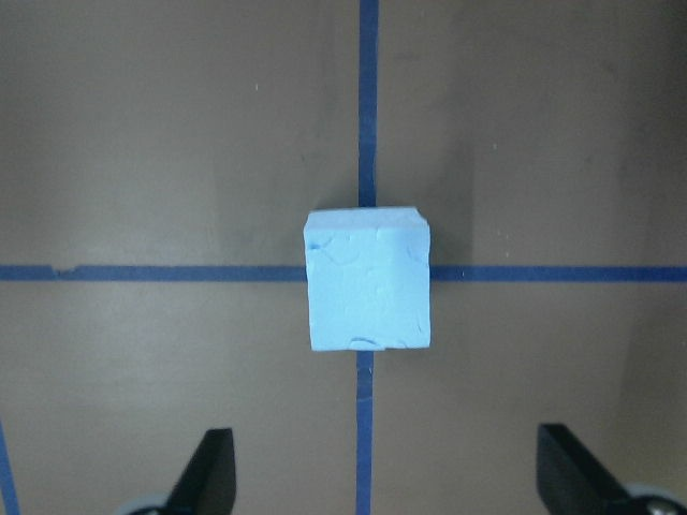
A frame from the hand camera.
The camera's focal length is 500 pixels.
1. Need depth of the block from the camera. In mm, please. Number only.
237
